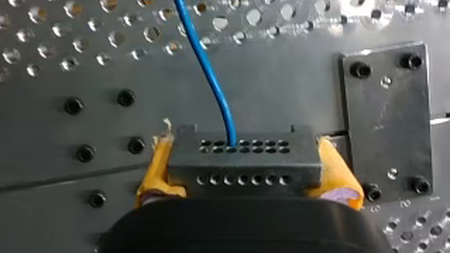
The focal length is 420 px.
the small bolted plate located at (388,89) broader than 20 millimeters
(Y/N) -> Y
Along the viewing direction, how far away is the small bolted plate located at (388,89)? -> 25.5 centimeters
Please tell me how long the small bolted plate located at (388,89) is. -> 9.6 centimeters
